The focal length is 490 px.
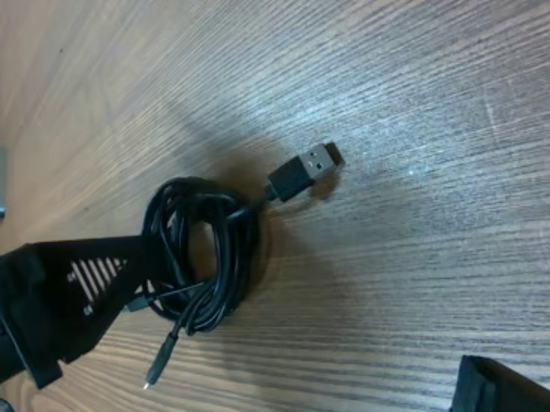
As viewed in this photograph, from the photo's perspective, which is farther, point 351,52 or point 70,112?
point 70,112

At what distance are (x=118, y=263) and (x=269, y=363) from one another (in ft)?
0.348

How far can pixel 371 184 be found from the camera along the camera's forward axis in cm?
20.3

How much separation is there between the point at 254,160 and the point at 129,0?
17.8 centimetres

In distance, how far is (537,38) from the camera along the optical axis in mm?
152

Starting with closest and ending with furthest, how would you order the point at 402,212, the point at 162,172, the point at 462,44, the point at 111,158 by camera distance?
the point at 462,44 < the point at 402,212 < the point at 162,172 < the point at 111,158

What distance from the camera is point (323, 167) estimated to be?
0.220 meters

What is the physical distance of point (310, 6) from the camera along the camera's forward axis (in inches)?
8.52

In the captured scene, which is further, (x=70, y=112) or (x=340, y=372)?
(x=70, y=112)

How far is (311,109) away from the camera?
0.729ft

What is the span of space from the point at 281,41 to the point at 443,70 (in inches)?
3.35

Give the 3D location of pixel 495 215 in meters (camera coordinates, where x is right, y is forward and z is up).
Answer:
(0.073, 0.167, -0.003)

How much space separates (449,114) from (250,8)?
0.402 ft

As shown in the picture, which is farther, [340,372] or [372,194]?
[340,372]

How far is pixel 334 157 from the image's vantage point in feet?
0.707

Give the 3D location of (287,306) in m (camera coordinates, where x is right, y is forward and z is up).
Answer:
(0.006, 0.249, -0.051)

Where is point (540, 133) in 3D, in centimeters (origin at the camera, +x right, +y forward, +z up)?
(8.1, 15.5, 2.2)

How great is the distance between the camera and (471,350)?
0.586 ft

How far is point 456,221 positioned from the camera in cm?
17.8

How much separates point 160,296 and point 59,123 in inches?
11.13

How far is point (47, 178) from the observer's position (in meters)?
0.530

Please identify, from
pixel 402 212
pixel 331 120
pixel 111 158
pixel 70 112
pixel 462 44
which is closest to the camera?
pixel 462 44

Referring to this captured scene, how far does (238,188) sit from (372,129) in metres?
0.094
